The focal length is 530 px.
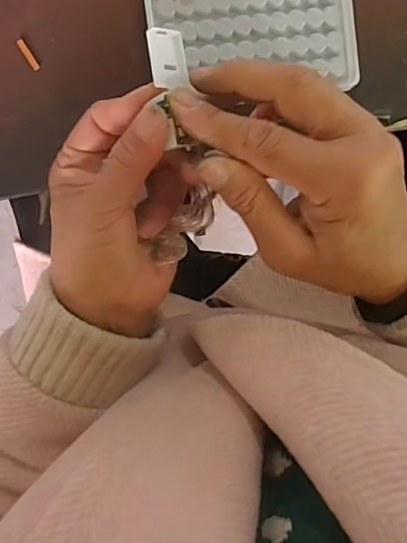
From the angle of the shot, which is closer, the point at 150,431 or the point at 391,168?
the point at 391,168

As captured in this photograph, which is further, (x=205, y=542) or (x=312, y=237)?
(x=312, y=237)

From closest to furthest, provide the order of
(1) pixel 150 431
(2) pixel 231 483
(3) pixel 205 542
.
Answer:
1. (3) pixel 205 542
2. (2) pixel 231 483
3. (1) pixel 150 431

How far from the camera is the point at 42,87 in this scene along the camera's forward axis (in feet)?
1.10

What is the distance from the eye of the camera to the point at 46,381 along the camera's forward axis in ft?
0.94

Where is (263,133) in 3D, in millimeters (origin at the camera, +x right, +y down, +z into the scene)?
(25, -60, 222)

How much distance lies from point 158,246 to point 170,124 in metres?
0.07

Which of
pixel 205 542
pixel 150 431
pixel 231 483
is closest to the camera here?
pixel 205 542

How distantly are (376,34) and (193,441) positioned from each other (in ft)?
0.93

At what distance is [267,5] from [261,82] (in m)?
0.13

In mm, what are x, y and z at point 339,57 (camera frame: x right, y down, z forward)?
(87, -139, 330)

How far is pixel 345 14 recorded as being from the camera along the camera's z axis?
32.4cm

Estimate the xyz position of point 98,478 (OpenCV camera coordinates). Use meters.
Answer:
(-0.046, 0.087, 0.240)

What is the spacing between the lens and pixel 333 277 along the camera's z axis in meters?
0.25

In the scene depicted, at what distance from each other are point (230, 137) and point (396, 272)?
10.2cm

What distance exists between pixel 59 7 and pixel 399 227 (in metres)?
0.25

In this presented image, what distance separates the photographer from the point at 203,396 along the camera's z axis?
0.27 meters

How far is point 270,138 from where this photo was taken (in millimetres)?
221

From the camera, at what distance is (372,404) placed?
219 mm

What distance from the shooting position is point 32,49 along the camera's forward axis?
0.33 meters

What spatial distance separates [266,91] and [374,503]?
16.2cm

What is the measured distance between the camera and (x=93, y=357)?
28.0 centimetres

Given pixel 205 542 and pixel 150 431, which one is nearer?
pixel 205 542
